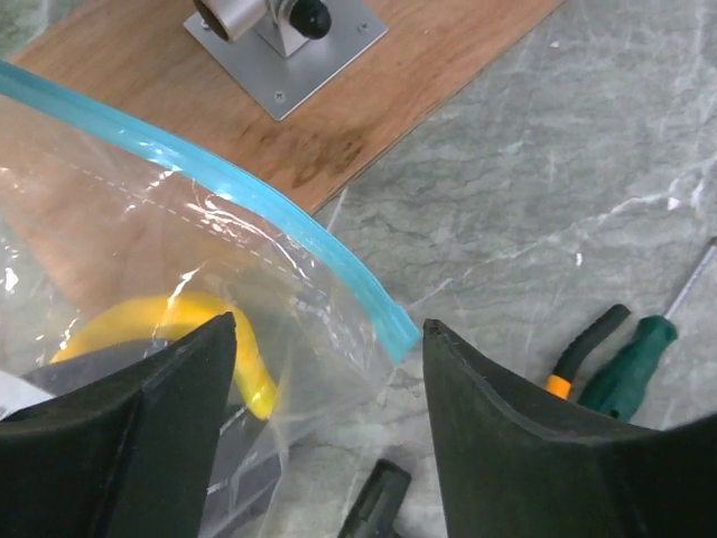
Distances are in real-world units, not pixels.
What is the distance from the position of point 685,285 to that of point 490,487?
0.29 m

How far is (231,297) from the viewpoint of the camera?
0.952 ft

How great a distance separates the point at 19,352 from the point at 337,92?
0.26m

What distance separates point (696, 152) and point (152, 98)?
362 mm

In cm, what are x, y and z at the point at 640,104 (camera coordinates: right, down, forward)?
(19.0, -11.1, 33.2)

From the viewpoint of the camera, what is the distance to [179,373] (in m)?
0.10

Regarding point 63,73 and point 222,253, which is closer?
point 222,253

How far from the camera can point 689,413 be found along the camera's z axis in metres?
0.29

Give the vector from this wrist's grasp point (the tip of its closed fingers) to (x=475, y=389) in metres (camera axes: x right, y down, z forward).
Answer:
(0.031, 0.004, -0.060)

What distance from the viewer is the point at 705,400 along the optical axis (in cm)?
29.5

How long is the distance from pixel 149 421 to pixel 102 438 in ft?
0.05

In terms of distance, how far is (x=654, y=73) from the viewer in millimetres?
336

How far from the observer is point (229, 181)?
175 millimetres

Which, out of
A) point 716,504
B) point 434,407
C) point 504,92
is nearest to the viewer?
point 716,504

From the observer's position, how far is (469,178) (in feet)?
1.05

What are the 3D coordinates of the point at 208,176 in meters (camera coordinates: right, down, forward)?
(-0.055, -0.034, 0.176)

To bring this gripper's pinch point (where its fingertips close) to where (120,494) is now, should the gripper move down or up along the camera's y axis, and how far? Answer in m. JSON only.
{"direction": "down", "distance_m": 0.017}

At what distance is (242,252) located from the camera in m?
0.28

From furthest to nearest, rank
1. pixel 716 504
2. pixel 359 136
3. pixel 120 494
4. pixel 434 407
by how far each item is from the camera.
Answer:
pixel 359 136, pixel 434 407, pixel 120 494, pixel 716 504

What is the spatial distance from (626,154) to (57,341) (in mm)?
384

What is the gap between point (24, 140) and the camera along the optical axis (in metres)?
0.30

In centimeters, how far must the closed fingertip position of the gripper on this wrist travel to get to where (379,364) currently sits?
15.1

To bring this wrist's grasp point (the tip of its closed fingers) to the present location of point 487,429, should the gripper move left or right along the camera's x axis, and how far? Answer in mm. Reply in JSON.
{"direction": "right", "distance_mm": 32}

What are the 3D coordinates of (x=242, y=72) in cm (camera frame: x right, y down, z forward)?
(-7.7, -13.0, 31.7)

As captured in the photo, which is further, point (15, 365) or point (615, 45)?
point (615, 45)

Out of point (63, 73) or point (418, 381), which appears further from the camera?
point (63, 73)

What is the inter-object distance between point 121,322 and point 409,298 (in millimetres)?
172
